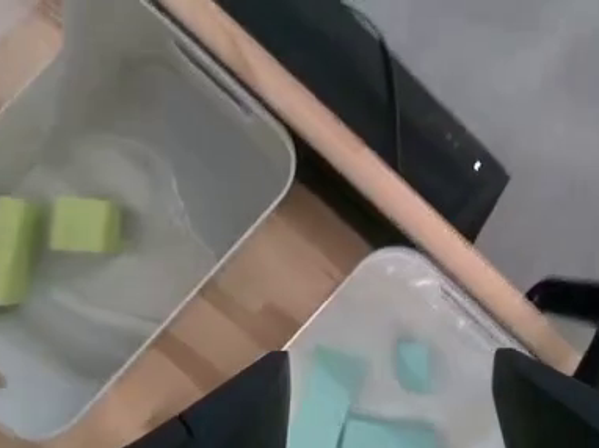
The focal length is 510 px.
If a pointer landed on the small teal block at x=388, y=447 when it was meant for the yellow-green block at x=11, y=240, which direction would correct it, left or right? left
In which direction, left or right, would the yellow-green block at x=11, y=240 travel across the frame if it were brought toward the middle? right
